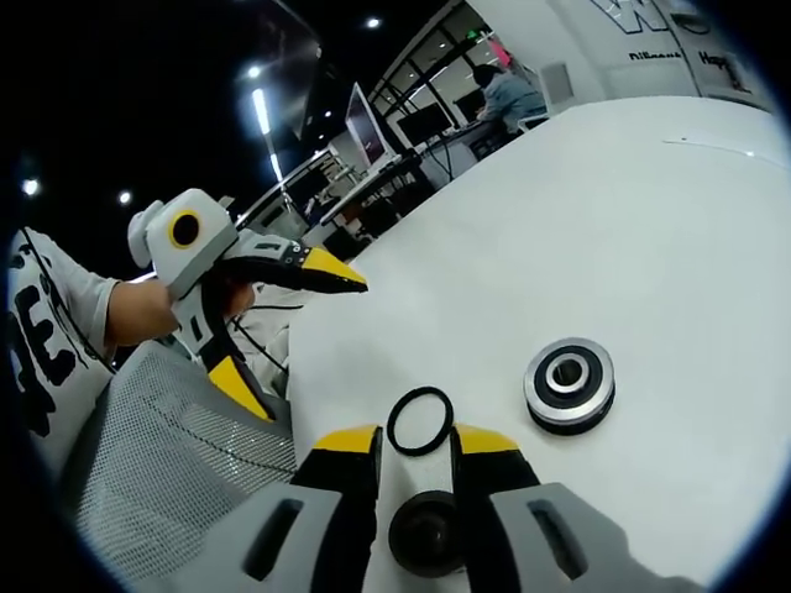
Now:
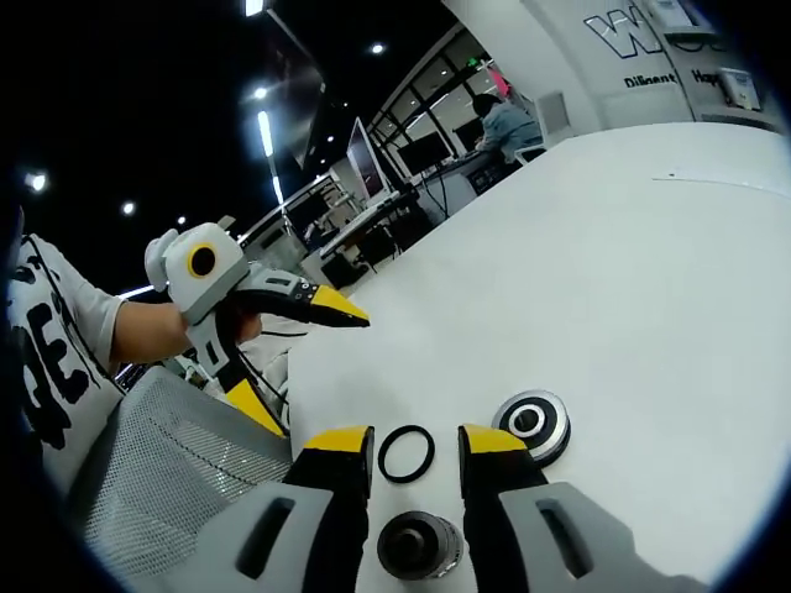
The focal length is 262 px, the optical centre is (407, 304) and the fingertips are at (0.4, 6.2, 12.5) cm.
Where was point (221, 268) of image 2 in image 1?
[206, 236]
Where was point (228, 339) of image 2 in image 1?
[214, 312]
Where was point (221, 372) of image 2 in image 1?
[205, 349]
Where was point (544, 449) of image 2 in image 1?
[589, 409]
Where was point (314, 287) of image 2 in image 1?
[306, 250]
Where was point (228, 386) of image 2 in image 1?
[211, 364]
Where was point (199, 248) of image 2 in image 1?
[181, 216]
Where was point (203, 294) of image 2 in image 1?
[187, 265]
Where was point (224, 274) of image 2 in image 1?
[209, 243]
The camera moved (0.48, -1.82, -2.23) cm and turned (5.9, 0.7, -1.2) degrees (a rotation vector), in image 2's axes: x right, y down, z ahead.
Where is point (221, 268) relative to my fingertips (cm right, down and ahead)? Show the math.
In image 1: (206, 236)
Lens distortion: too large to triangulate
Estimated depth ≈ 17.8 cm
Right of the camera ≈ -15.6 cm
Down from the camera ≈ -3.0 cm
Offset = (right, down, depth) - fingertips = (-15.6, -3.0, 17.8) - (0.4, 6.2, 12.5) = (-16.0, -9.2, 5.3) cm
If I closed now, would that point be between the fingertips? no
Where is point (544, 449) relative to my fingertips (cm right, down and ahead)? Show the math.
In image 1: (589, 409)
Lens distortion: too large to triangulate
Estimated depth ≈ 9.9 cm
Right of the camera ≈ 6.5 cm
Down from the camera ≈ 7.0 cm
Offset = (right, down, depth) - fingertips = (6.5, 7.0, 9.9) - (0.4, 6.2, 12.5) = (6.1, 0.8, -2.6) cm
If I closed now, would that point be between the fingertips? no
